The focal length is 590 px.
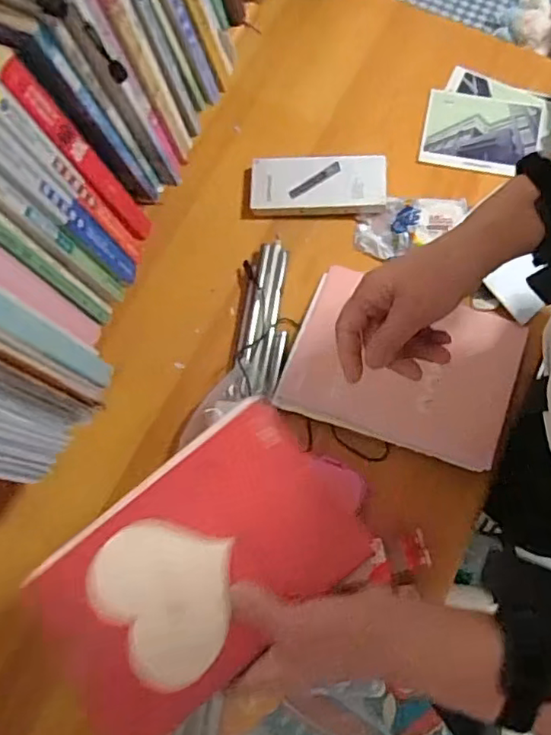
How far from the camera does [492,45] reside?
0.79 m

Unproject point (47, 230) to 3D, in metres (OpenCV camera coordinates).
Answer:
(-0.172, -0.110, 0.529)

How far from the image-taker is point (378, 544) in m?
0.65

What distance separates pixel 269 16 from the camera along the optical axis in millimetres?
864

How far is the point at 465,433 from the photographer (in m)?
0.67

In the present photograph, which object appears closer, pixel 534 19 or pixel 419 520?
pixel 419 520

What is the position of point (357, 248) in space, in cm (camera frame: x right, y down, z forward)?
(11.4, -15.2, 75.5)

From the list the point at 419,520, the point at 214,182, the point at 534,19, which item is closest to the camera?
the point at 419,520

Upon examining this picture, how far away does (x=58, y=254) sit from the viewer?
1.826ft

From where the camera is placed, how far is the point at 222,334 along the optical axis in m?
0.79

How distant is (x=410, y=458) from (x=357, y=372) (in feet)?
0.87

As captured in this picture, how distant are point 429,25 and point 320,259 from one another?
1.269ft

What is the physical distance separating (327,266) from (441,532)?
35.7 centimetres

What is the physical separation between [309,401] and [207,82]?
14.05 inches

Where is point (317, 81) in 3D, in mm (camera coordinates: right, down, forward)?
(69, -393, 822)

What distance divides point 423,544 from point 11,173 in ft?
1.70

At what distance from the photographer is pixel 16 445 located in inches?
22.55

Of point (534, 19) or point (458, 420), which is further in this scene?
point (534, 19)

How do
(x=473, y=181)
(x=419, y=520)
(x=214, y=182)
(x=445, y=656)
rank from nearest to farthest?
(x=445, y=656) < (x=419, y=520) < (x=473, y=181) < (x=214, y=182)

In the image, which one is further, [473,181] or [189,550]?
[473,181]

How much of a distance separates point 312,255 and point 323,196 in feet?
0.24

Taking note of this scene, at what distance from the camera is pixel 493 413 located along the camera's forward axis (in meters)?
0.67

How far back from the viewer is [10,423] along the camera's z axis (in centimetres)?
55.3
